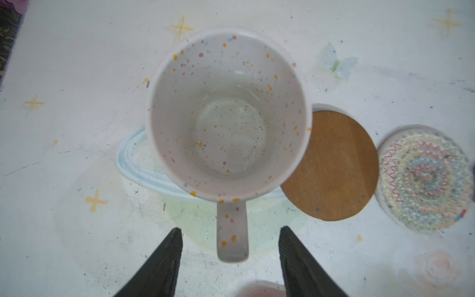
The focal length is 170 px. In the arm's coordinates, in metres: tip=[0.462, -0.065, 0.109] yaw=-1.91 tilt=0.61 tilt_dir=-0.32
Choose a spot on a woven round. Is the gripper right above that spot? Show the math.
Woven round: pixel (424, 190)
Spot straight below the gripper: (230, 239)
Offset right in the picture ≈ 0.208 m
Offset up in the picture ≈ 0.014 m
Picture right, in the arm's axes = (cos(yaw), sin(yaw)) = (cos(-1.91), sin(-1.91)) = (-0.333, -0.943)
Picture up, in the arm's axes = (-sin(yaw), cos(yaw)) = (0.943, -0.333)
Move = offset right · picture right + offset up · picture up = 0.208 · (-0.333, -0.943) + 0.014 · (0.943, -0.333) = (-0.056, -0.201) m
Target = tip + move = (0.462, -0.065) + (-0.056, -0.201) = (0.406, -0.266) m
Distance to move = √((-0.056)² + (-0.201)²) = 0.209 m
Lined up (within 0.02 m)? 0.209 ≥ 0.02, so no
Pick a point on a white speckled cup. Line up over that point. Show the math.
White speckled cup: pixel (230, 108)
Spot straight below the gripper: (230, 239)
Offset right in the picture ≈ 0.000 m
Offset up in the picture ≈ 0.096 m
Picture right, in the arm's axes = (cos(yaw), sin(yaw)) = (cos(-1.91), sin(-1.91)) = (-0.333, -0.943)
Picture up, in the arm's axes = (-sin(yaw), cos(yaw)) = (0.943, -0.333)
Move = offset right · picture right + offset up · picture up = 0.000 · (-0.333, -0.943) + 0.096 · (0.943, -0.333) = (0.091, -0.032) m
Target = tip + move = (0.462, -0.065) + (0.091, -0.032) = (0.553, -0.097) m
Distance to move = √(0.091² + (-0.032)²) = 0.096 m
Lined up before the move (within 0.02 m)? 0.096 ≥ 0.02, so no
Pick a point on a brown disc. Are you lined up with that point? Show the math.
Brown disc: pixel (330, 186)
Spot straight below the gripper: (230, 239)
Offset right in the picture ≈ 0.106 m
Offset up in the picture ≈ 0.019 m
Picture right, in the arm's axes = (cos(yaw), sin(yaw)) = (cos(-1.91), sin(-1.91)) = (-0.333, -0.943)
Picture up, in the arm's axes = (-sin(yaw), cos(yaw)) = (0.943, -0.333)
Move = offset right · picture right + offset up · picture up = 0.106 · (-0.333, -0.943) + 0.019 · (0.943, -0.333) = (-0.017, -0.106) m
Target = tip + move = (0.462, -0.065) + (-0.017, -0.106) = (0.445, -0.171) m
Distance to move = √((-0.017)² + (-0.106)²) = 0.107 m
Lined up (within 0.02 m)? 0.107 ≥ 0.02, so no
